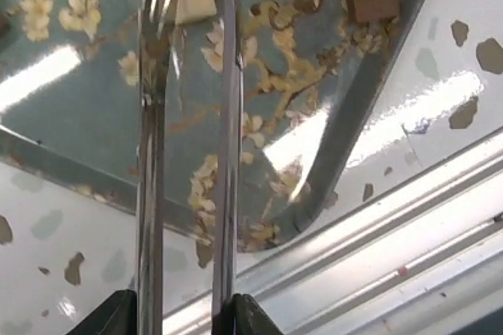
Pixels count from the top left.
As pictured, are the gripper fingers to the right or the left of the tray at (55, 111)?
right

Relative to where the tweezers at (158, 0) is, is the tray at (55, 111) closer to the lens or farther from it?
farther

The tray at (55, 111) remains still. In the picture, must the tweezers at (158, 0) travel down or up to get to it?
down

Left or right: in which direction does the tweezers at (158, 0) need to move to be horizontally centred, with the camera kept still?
right

